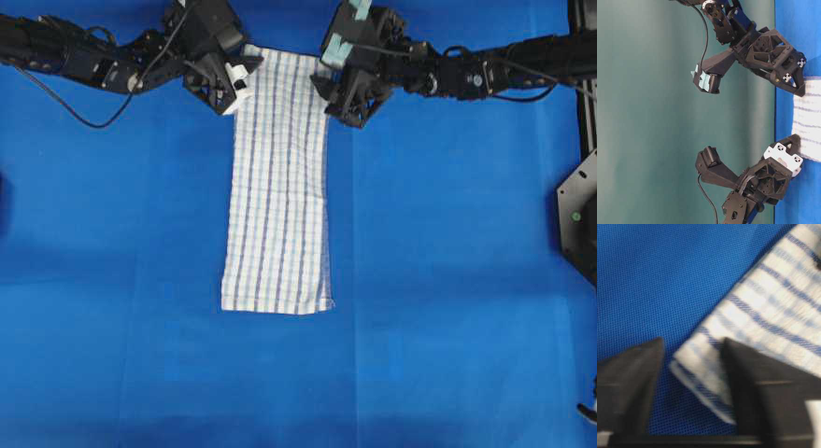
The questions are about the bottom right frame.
In this photo, of the surface at <611, 265> and the surface at <676, 429>, the more distant one is the surface at <611, 265>.
The towel @ <787, 308> has a depth from the camera of 0.173 m.
Between the towel @ <787, 308> and the surface at <750, 380>, the distance is 0.082 m.
The direct distance between the surface at <611, 265> and the surface at <796, 316> works out to 0.119 m.
Going straight from the surface at <715, 328> to the surface at <676, 429> covers 0.059 m.
